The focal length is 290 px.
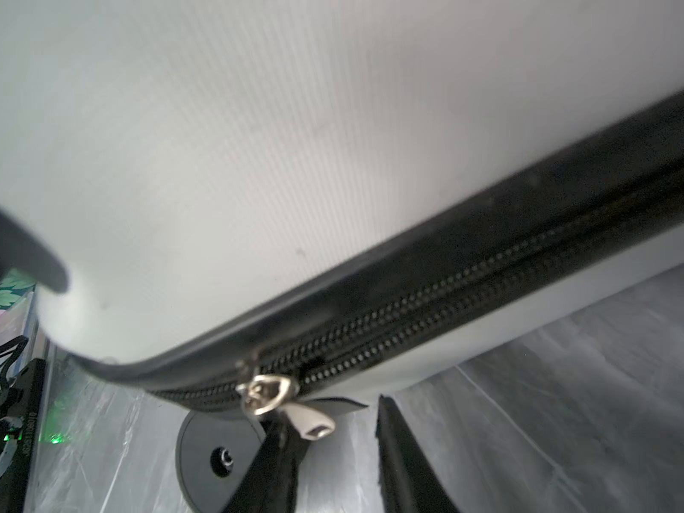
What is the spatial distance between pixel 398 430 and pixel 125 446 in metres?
0.267

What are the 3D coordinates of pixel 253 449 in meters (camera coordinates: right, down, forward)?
(-0.040, 0.081, 0.131)

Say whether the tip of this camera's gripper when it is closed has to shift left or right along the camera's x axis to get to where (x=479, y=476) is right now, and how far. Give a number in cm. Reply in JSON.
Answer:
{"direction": "right", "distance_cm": 6.6}

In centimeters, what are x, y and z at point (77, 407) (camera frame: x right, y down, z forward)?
(-26.3, 14.0, 28.5)

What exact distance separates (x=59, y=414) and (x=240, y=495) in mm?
370

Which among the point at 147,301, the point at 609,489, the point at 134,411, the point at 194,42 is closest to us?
the point at 194,42

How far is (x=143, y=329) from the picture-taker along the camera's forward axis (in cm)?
6.5

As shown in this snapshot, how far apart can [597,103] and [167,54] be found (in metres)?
0.071

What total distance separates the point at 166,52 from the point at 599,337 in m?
0.193

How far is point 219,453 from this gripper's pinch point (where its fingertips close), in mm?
83

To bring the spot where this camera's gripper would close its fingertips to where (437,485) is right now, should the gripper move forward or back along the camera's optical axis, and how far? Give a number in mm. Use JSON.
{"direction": "back", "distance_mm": 35}

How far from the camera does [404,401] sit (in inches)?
6.49

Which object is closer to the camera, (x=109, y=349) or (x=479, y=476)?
(x=109, y=349)

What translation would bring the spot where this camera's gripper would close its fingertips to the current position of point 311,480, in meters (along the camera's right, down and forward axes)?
(-0.015, 0.070, 0.069)

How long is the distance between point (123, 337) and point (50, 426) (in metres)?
0.360

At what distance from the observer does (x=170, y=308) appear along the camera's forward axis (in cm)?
6.3

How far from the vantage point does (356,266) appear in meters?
0.062

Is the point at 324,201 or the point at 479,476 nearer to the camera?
the point at 324,201

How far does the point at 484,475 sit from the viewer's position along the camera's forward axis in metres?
0.137

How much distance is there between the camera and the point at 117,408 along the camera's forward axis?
0.260 m

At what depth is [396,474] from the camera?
0.215 ft

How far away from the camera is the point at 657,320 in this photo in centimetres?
13.7

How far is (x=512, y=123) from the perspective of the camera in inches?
1.99

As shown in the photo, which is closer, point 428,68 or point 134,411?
point 428,68

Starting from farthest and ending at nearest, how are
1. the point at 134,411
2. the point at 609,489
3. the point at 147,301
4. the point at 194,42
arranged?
the point at 134,411
the point at 609,489
the point at 147,301
the point at 194,42

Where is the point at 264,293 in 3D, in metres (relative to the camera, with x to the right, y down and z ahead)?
(-0.017, 0.008, 0.064)

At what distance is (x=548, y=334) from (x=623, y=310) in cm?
3.5
